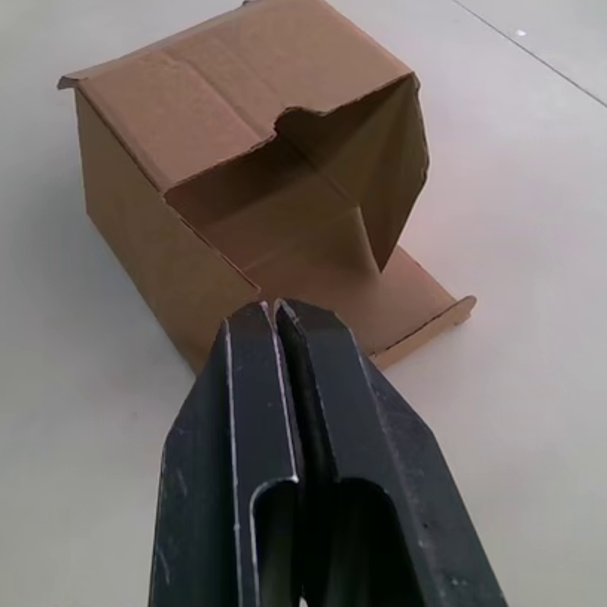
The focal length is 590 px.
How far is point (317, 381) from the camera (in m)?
0.07
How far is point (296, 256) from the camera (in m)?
0.25
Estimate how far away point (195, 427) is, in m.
0.07
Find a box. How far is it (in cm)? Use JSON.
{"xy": [253, 145], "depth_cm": 18.7}
